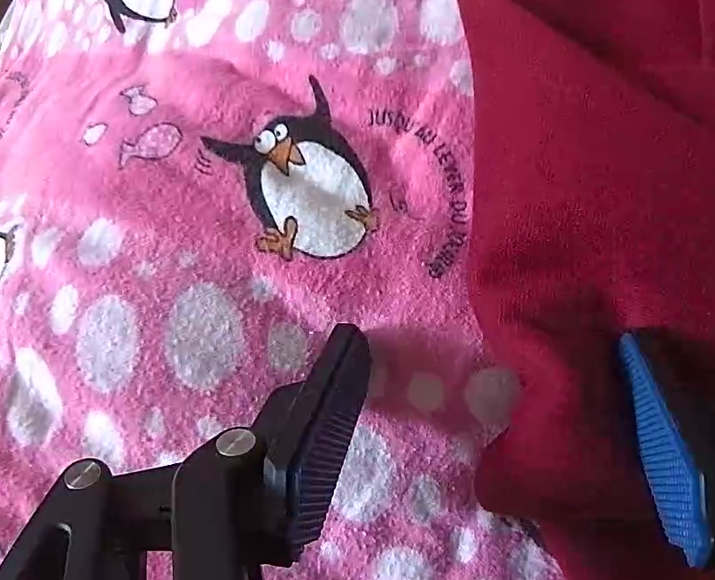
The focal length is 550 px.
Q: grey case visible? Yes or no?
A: No
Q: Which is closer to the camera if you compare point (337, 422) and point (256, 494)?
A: point (256, 494)
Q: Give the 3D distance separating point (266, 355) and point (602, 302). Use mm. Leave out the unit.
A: 77
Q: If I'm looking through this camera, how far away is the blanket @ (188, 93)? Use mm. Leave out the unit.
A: 157
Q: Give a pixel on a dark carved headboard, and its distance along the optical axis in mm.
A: No dark carved headboard visible
